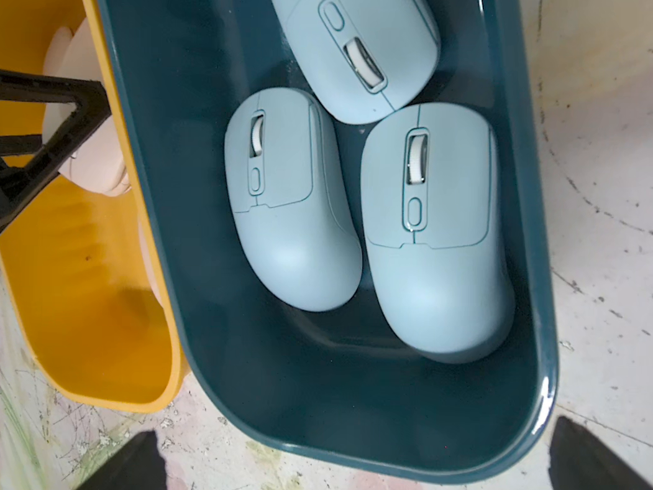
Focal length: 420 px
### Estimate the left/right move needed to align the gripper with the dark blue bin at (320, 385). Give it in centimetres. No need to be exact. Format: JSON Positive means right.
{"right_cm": -2}

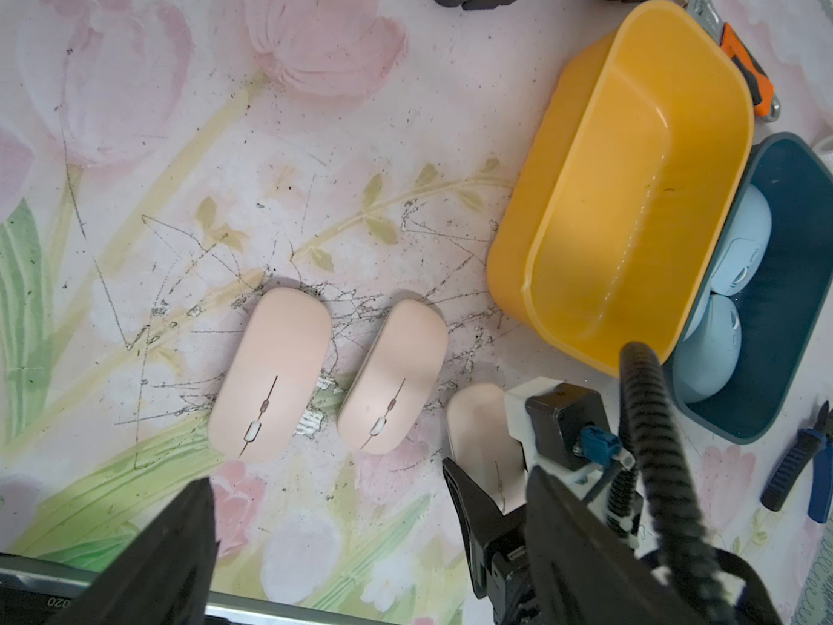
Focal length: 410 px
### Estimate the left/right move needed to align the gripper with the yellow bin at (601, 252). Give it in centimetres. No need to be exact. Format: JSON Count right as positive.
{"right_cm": 21}

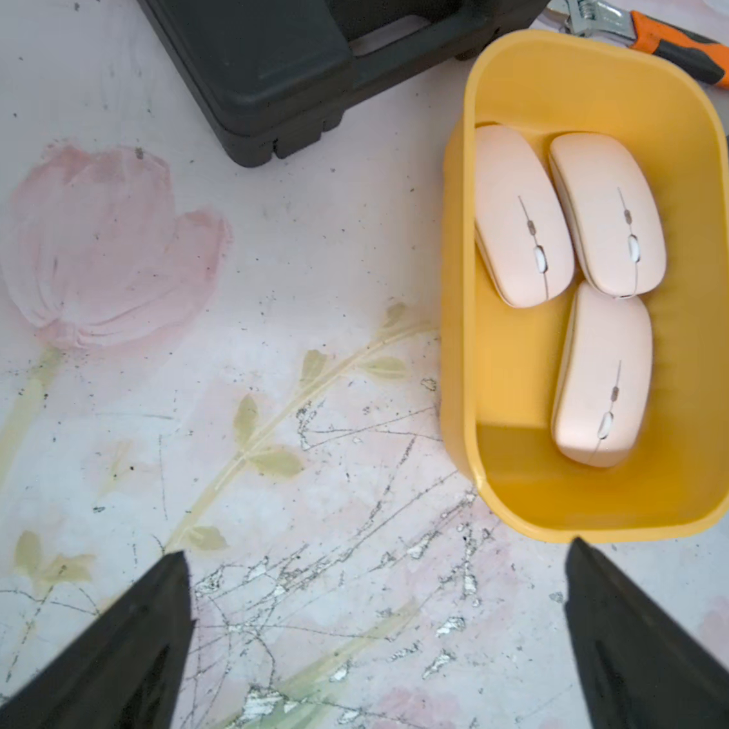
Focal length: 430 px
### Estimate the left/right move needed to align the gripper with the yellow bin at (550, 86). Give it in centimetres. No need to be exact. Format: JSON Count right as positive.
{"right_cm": 10}

